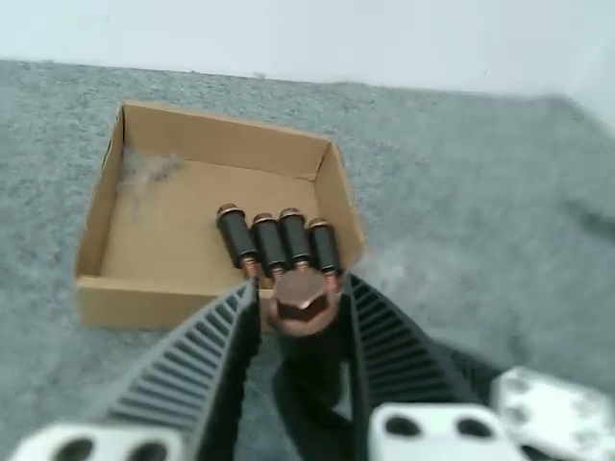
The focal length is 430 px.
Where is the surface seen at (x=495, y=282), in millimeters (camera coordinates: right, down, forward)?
(159, 41, 368)

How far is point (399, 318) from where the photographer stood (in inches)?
4.24

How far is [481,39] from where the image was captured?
1.848 feet

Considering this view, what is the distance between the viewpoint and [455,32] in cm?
54.1

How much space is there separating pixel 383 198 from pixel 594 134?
38.9 centimetres

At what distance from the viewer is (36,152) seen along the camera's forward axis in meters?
0.314

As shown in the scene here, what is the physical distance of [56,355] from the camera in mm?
220

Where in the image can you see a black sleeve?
(313, 363)

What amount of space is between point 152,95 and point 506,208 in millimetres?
364

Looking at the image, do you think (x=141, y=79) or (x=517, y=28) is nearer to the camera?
(x=141, y=79)

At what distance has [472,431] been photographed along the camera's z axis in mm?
76

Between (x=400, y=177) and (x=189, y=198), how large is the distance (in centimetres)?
20.9

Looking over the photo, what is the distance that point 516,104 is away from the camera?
1.995ft

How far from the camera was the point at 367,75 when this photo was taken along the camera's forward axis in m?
0.548

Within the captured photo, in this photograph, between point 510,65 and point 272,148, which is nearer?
point 272,148

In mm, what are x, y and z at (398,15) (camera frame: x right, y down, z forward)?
(105, -251, 500)

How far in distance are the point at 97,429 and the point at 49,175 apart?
28.1 centimetres

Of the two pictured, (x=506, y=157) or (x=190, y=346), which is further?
(x=506, y=157)
